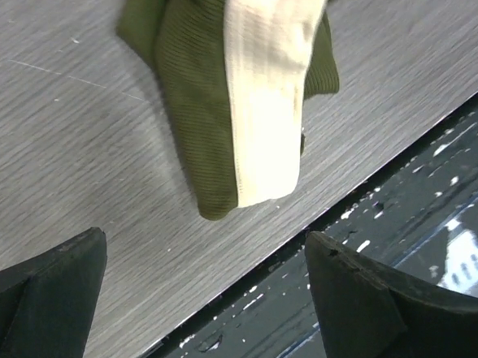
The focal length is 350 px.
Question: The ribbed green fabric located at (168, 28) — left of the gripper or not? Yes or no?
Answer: yes

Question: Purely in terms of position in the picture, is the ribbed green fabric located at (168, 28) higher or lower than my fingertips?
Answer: higher

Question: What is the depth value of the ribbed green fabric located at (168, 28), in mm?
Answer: 163 millimeters

